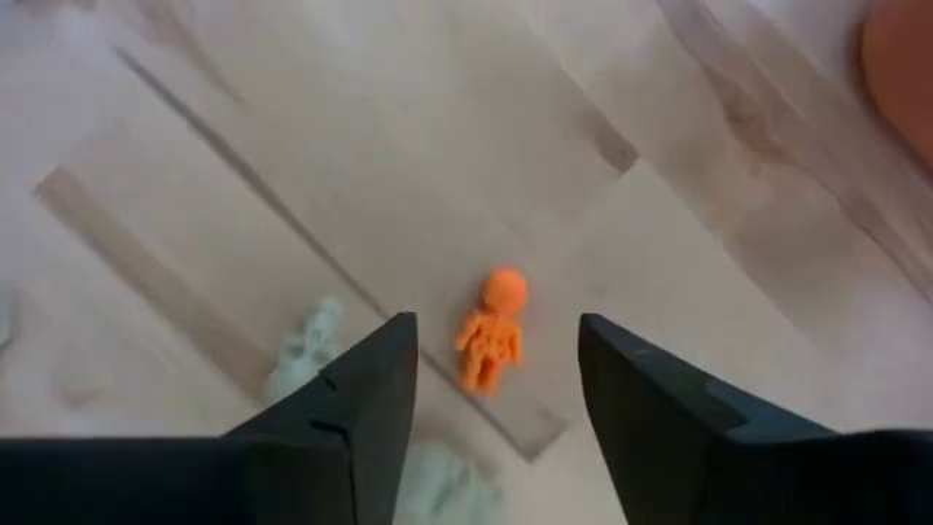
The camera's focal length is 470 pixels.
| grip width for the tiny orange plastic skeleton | 18 millimeters |
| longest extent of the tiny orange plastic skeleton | 36 millimeters |
